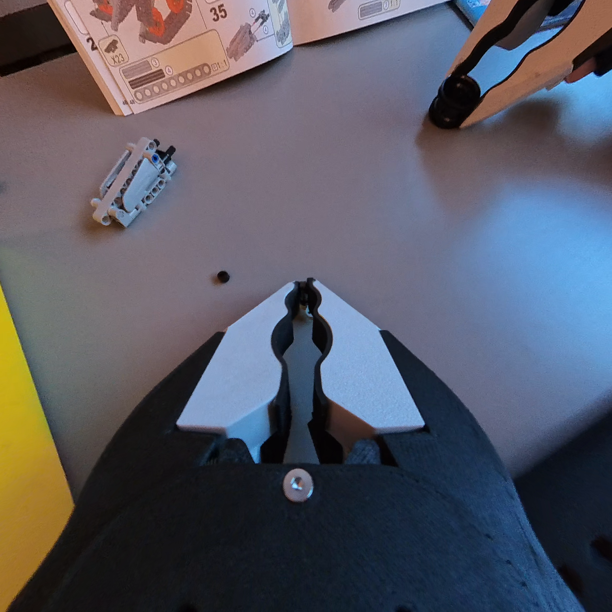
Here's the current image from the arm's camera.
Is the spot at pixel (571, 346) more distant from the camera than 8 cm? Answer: Yes.
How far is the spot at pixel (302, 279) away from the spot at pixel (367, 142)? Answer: Roughly 13.4 cm.
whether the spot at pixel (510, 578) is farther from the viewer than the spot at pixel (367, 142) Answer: No.
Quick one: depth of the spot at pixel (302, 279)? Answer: Estimated at 17.5 cm.
